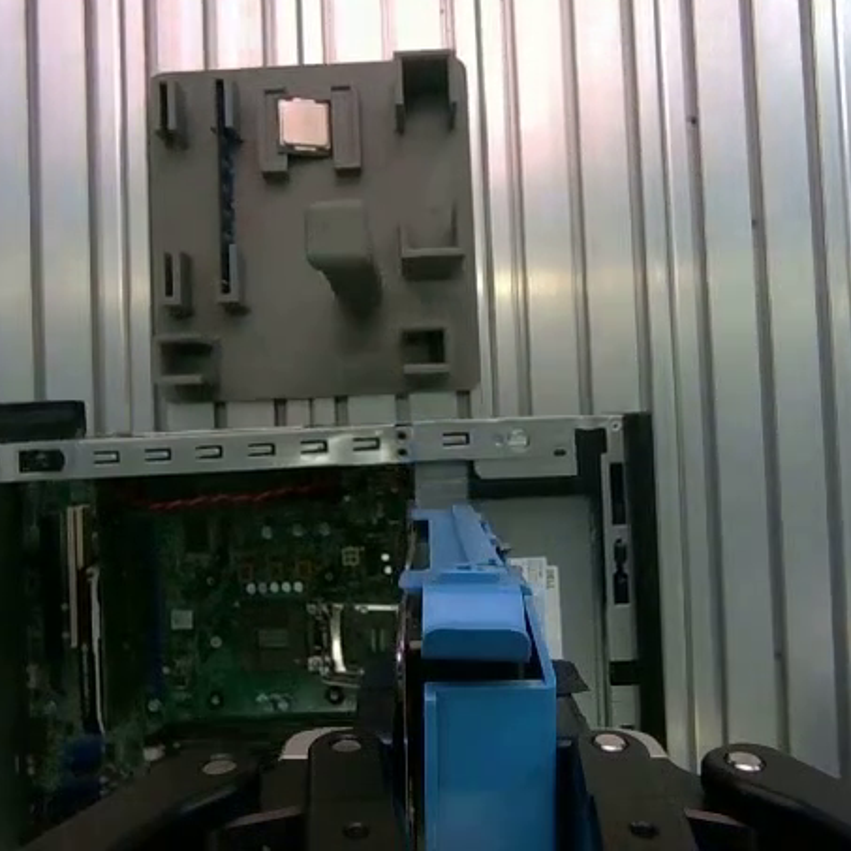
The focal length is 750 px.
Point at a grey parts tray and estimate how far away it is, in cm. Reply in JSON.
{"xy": [314, 235], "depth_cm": 34.4}
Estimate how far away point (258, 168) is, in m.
0.484
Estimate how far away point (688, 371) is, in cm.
48.9
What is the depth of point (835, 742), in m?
0.482
